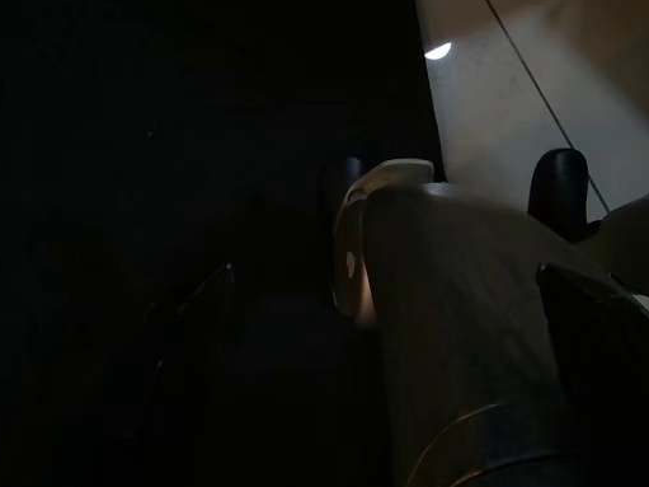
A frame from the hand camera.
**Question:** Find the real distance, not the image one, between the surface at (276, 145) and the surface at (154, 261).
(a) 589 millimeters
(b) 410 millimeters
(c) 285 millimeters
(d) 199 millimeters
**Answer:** d

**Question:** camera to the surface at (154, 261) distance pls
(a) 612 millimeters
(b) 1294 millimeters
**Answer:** a

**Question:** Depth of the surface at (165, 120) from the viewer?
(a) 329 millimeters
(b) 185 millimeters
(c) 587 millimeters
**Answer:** c

